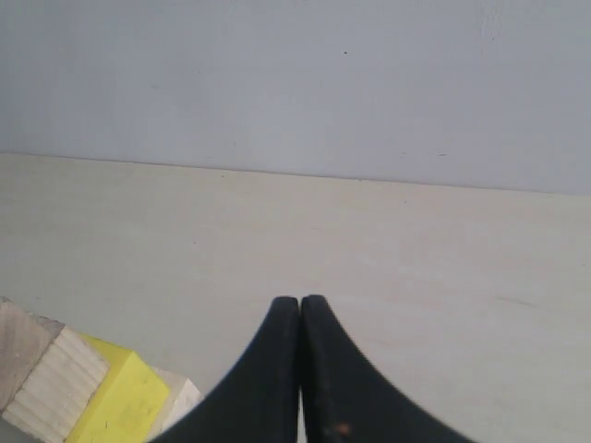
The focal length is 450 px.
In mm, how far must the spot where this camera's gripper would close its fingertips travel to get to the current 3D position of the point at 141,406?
225

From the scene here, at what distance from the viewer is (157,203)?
604 millimetres

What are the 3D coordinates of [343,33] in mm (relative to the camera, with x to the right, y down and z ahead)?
(49, -166, 448)

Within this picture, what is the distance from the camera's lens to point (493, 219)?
0.49 metres

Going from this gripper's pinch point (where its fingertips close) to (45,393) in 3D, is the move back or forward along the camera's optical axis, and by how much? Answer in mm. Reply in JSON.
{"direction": "forward", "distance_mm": 110}

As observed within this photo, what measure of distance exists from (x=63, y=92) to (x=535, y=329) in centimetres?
64.7

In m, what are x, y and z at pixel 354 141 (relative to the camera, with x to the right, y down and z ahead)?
(0.071, -0.072, 0.539)

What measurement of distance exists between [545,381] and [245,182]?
1.314ft

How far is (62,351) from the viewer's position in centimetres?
23.8

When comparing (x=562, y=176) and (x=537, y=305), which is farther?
(x=562, y=176)

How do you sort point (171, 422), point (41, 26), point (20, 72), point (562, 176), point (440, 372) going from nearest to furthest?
point (171, 422) → point (440, 372) → point (562, 176) → point (41, 26) → point (20, 72)

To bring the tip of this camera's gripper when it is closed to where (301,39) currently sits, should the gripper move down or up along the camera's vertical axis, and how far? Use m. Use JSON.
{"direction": "up", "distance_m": 0.201}

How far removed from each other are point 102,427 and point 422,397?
0.24 meters

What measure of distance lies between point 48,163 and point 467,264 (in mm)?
625

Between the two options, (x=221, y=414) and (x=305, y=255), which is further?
(x=305, y=255)

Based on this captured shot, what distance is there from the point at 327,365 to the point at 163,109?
0.57 m

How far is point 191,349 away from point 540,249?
0.35 metres

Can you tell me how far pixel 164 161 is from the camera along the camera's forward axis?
0.68m

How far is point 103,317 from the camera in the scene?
0.48 metres

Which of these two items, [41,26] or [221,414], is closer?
[221,414]

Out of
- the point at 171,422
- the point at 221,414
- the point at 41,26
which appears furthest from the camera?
the point at 41,26

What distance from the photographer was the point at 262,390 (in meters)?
0.07

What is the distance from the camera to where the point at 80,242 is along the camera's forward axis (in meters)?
0.57

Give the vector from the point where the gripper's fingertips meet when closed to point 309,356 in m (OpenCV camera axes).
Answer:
(0.002, -0.003, -0.030)

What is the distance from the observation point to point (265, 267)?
0.50 meters

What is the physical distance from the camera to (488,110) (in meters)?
0.46

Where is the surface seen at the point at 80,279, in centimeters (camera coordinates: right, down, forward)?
(-24.4, 8.8, 52.4)
